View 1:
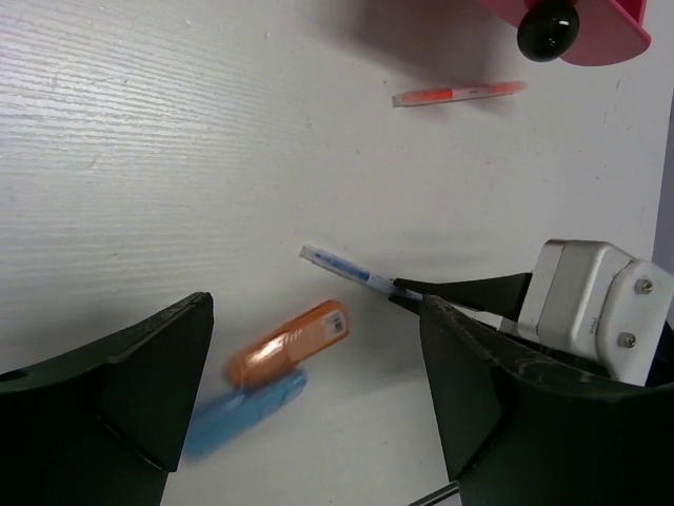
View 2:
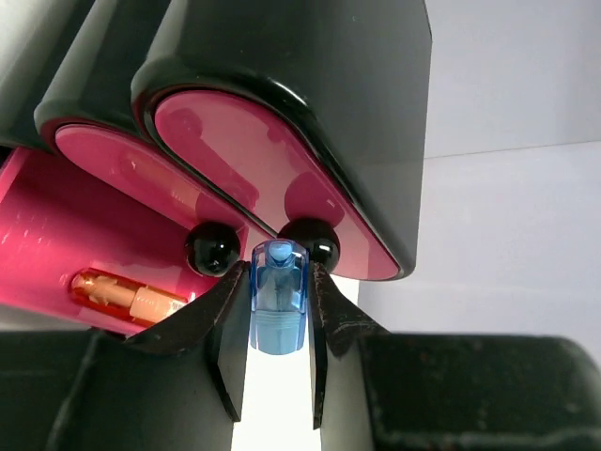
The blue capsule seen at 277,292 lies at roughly 13.1 cm from the camera.
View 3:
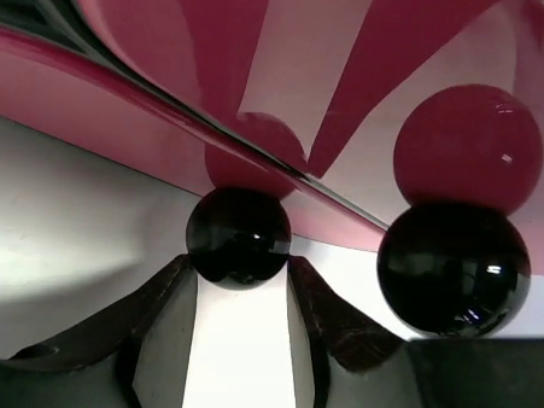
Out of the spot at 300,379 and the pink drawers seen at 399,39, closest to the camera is the pink drawers seen at 399,39.
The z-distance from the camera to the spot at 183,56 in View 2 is 10.4 cm.
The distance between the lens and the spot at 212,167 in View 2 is 14.5 cm.
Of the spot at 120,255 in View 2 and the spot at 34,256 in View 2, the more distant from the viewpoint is the spot at 120,255 in View 2.
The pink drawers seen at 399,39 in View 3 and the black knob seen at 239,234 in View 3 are 8.3 cm apart.
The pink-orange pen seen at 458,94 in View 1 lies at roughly 32.0 cm from the camera.
